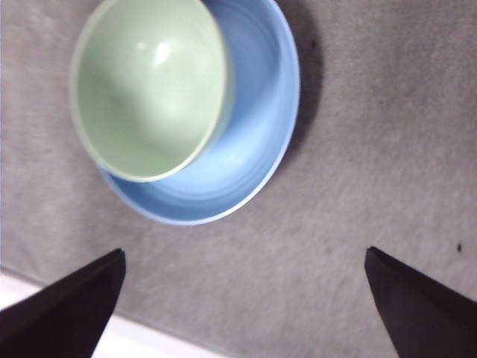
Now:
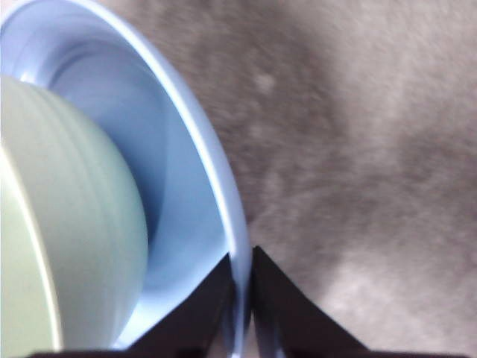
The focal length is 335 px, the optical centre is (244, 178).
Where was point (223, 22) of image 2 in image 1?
out of view
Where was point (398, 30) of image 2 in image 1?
out of view
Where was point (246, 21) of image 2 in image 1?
out of view
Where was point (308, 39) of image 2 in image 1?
out of view
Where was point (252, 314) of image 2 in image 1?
on the gripper
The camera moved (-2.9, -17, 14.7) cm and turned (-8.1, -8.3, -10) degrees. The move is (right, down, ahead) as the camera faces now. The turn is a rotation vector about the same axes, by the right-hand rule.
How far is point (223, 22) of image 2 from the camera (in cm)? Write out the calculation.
Same point in image 1: out of view, so can't triangulate
Depth by eye ≈ 14.3 cm
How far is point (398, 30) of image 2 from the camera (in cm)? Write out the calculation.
Same point in image 1: out of view, so can't triangulate
Depth by eye ≈ 11.0 cm
